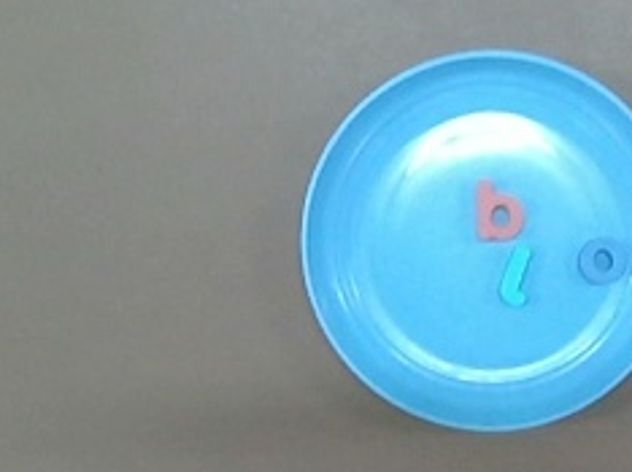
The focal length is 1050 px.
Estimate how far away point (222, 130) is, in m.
0.56
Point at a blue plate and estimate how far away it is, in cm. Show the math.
Pixel: (495, 225)
Edge pixels: (492, 52), (492, 430)
Apparent span = 430 - 52 = 378 px
Real span ≈ 19.7 cm
Distance = focal length * real span / apparent span = 1050 * 19.7 / 378 = 54.7 cm
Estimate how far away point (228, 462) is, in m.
0.59
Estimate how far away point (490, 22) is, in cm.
54.8
